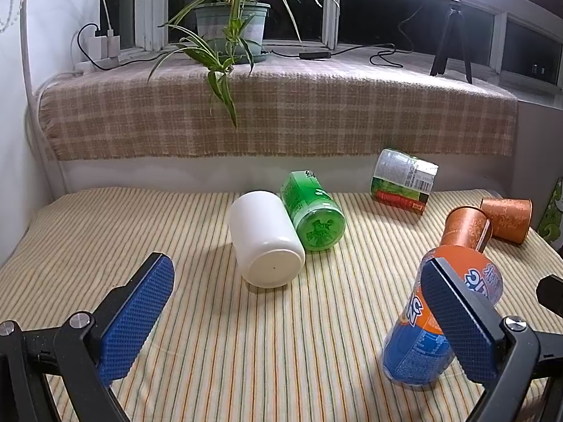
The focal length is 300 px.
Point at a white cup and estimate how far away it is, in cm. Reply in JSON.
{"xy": [267, 246], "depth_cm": 28.8}
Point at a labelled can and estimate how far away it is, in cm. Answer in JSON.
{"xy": [319, 219], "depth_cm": 35.5}
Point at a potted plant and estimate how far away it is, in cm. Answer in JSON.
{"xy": [240, 38], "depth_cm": 37.6}
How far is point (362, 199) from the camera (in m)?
0.50
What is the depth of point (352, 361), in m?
0.24
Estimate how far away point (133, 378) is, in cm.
19.5
